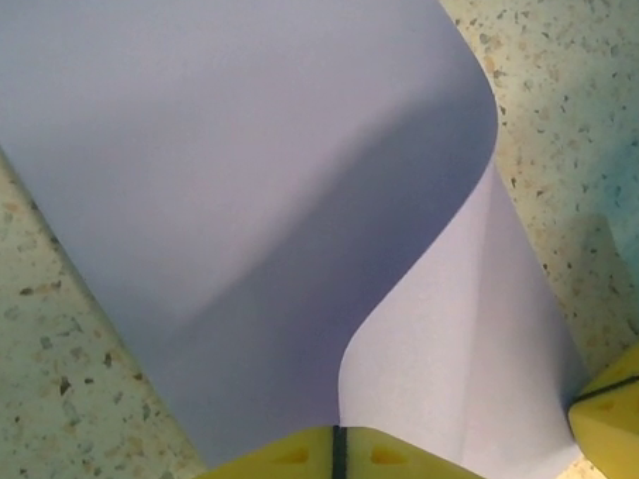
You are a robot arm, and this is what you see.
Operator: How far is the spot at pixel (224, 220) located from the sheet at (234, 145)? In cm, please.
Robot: 1.6
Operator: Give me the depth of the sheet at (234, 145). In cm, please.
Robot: 11.8
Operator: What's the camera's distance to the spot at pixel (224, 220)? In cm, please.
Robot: 11.7
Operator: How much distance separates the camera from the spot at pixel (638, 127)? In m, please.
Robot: 0.160
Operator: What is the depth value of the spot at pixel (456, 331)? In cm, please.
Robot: 13.7
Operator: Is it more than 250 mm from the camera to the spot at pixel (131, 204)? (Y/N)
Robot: N
